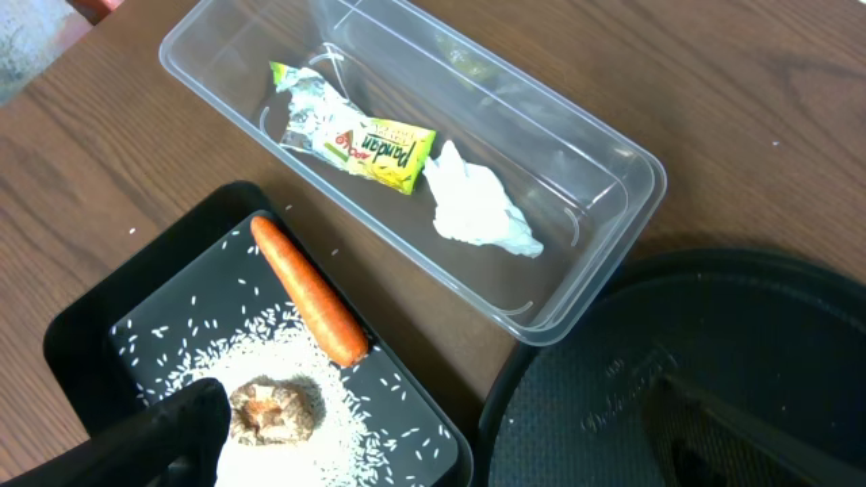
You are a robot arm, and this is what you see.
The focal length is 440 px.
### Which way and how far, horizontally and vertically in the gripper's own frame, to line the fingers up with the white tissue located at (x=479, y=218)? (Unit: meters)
Right: 0.031m and down: 0.050m.

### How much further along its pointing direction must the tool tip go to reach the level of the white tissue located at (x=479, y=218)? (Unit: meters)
0.220m.

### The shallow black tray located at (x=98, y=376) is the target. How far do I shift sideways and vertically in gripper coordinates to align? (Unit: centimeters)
Left: 25.3cm and down: 16.1cm.

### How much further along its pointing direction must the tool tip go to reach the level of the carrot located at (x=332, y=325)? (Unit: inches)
7.2in.

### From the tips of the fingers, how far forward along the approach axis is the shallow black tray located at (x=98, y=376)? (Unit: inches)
7.0in.

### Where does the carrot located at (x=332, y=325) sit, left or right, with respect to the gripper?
Left.

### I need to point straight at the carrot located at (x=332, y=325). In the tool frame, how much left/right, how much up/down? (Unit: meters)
Left: 0.073m and down: 0.116m.

